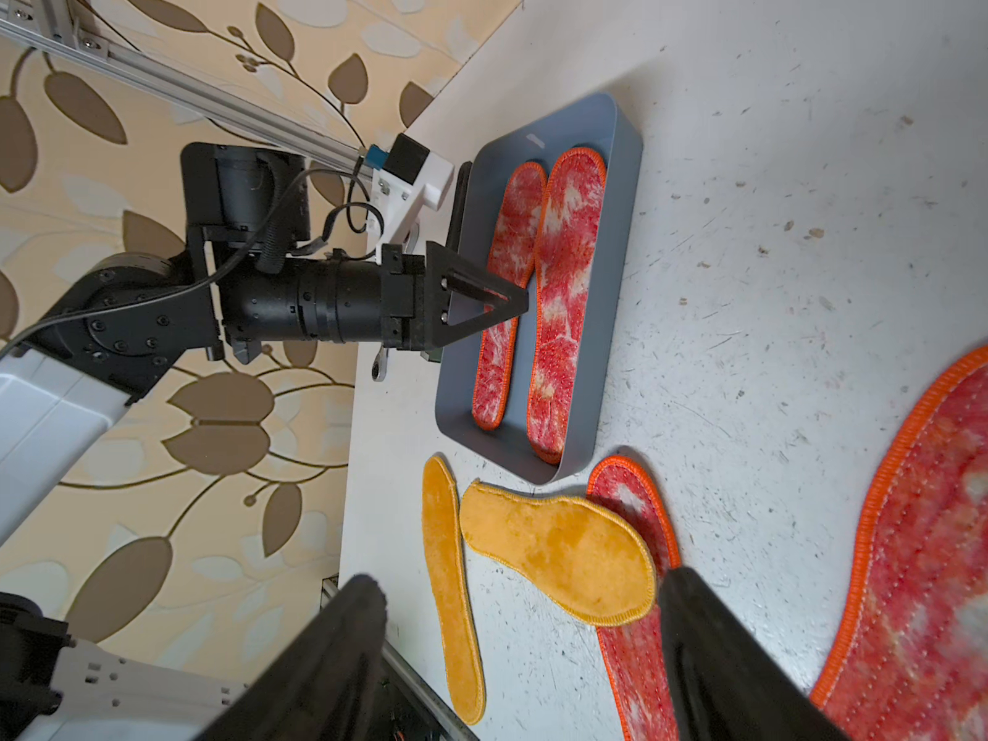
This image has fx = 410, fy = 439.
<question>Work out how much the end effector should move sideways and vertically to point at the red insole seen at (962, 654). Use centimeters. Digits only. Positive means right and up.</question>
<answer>(17.2, -7.7)</answer>
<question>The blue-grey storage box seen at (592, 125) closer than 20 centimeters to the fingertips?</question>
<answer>No.</answer>
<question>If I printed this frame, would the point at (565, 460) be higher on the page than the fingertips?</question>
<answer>Yes.</answer>
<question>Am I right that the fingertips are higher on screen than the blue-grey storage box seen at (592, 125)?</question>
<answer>No.</answer>
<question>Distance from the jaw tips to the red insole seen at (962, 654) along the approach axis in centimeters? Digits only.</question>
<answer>3.4</answer>
